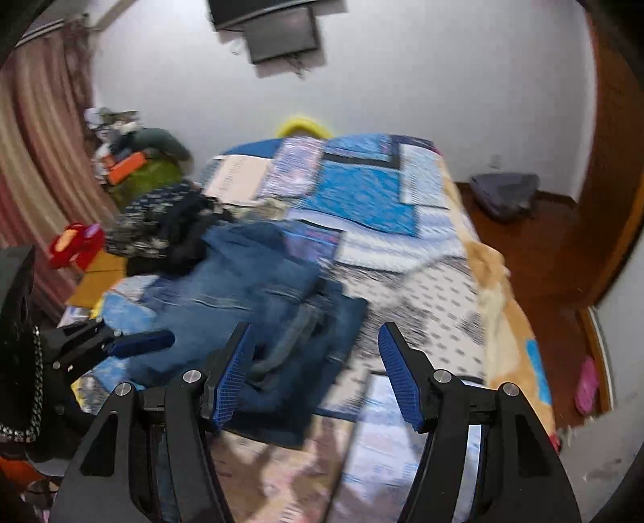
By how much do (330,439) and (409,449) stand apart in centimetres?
6.9

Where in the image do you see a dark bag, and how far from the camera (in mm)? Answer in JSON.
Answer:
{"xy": [504, 194], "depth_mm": 1033}

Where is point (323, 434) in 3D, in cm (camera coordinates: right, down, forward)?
(0.8, 14.4, 17.8)

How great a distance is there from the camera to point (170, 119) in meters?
1.323

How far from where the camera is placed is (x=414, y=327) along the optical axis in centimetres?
26.0

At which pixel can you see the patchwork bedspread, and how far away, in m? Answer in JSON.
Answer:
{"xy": [362, 194], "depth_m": 0.588}

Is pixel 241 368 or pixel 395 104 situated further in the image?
pixel 395 104

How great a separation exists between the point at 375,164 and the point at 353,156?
0.068 metres

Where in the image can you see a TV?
[251,9]

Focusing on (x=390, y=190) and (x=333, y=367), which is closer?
(x=333, y=367)

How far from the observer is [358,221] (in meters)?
0.496

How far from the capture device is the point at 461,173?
1331 mm

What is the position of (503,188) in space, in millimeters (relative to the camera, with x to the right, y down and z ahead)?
(1046, -433, 1034)

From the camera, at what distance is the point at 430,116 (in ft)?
3.686

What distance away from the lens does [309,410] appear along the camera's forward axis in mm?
198

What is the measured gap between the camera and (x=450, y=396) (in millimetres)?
62

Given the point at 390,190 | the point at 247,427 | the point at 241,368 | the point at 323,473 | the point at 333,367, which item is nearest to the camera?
the point at 241,368

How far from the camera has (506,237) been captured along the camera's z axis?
1.045m

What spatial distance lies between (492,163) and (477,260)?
1.409 meters

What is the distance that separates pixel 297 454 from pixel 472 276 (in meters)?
0.310
